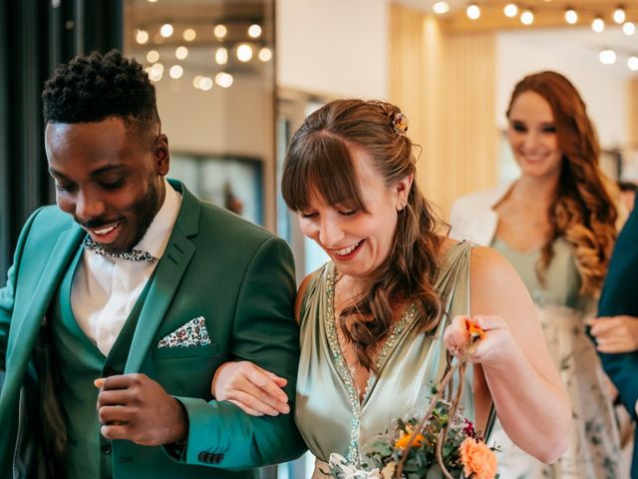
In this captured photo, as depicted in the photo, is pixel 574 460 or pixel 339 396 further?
pixel 574 460

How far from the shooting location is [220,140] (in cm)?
428

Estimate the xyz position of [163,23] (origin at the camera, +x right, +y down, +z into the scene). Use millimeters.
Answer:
(-584, -813, 3920)

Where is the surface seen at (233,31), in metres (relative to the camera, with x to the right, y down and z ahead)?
(-0.34, -0.84, 4.20)

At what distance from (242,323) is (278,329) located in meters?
0.08

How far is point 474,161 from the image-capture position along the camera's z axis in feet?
28.4

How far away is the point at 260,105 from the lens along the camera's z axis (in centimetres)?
420

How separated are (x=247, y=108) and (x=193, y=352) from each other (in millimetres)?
2373

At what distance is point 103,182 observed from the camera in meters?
1.87

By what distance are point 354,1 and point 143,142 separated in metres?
5.03

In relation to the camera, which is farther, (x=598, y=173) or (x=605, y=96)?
(x=605, y=96)

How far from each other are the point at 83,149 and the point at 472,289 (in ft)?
2.47

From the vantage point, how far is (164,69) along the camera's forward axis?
13.1 ft

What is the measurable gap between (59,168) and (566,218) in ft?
6.28

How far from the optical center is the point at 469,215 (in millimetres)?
3463

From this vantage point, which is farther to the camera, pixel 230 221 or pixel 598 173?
pixel 598 173

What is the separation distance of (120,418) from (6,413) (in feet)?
1.33

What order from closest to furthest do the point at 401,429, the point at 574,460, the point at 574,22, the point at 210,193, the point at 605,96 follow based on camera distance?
the point at 401,429 < the point at 574,460 < the point at 210,193 < the point at 574,22 < the point at 605,96

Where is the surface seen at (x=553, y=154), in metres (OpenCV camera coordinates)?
(0.75, -0.27, 3.34)

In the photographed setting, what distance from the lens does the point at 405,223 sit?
1.96m

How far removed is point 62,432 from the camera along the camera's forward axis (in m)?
2.08

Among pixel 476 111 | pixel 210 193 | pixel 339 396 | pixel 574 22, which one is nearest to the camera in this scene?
pixel 339 396

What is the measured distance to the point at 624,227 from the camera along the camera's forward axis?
8.98 ft
